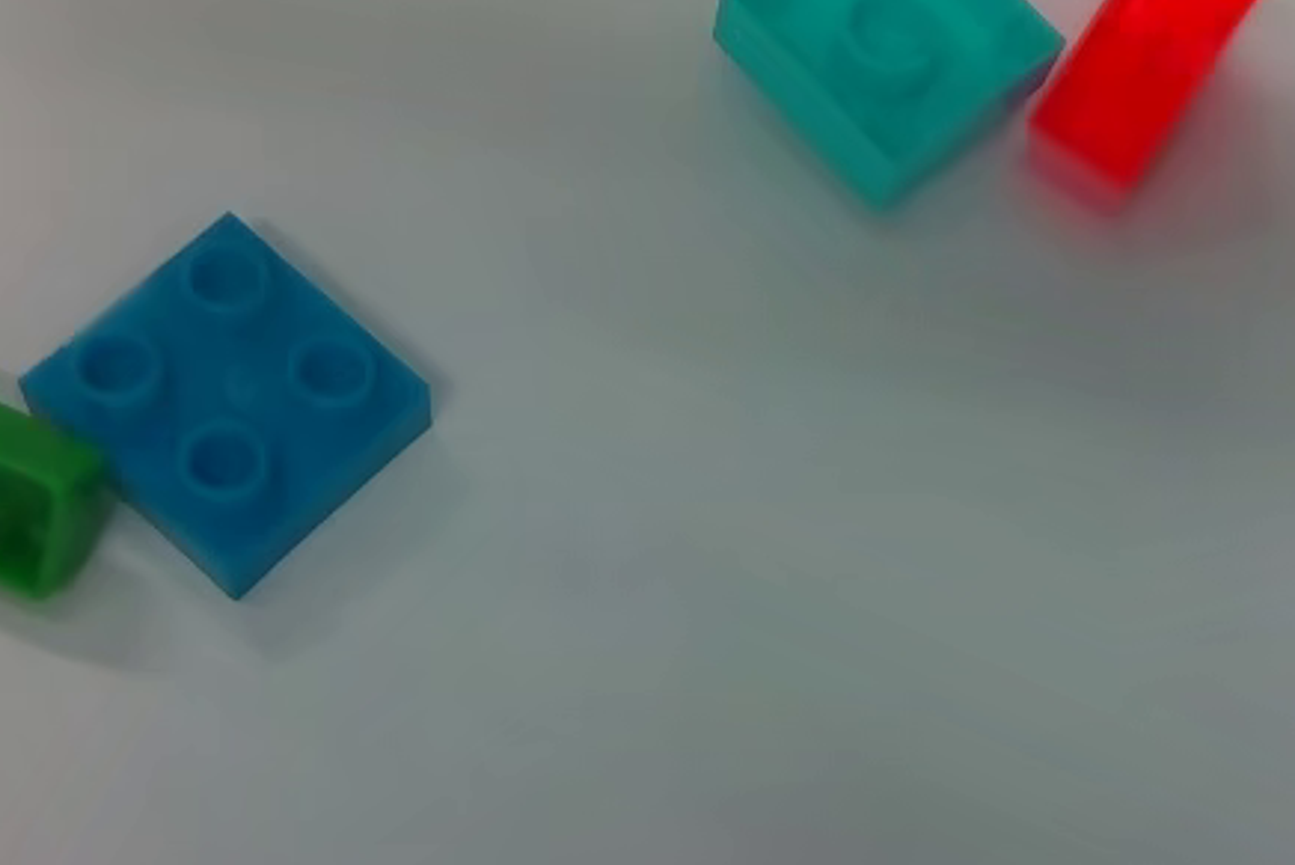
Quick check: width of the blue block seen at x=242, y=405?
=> Approx. 3.1 centimetres.
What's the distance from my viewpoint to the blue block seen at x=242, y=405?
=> Approx. 19.5 centimetres.
